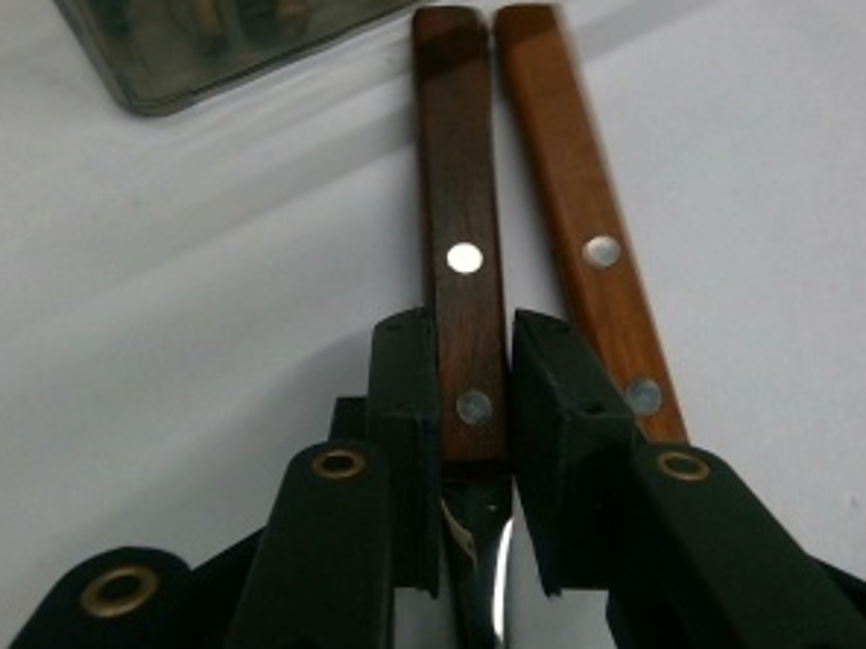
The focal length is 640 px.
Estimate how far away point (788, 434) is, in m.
0.114
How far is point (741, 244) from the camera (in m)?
0.129
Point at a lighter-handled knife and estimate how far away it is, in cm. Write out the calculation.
Location: (577, 220)
Edge pixels: (551, 235), (619, 215)
Size in pixels = sqrt((619 - 551)^2 + (235 - 215)^2) = 71 px
Physical size: about 1.3 cm
Depth = focal length * physical size / size in pixels = 640 * 1.3 / 71 = 11.7 cm
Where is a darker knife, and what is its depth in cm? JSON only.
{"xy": [460, 238], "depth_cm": 9.9}
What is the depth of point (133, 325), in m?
0.118
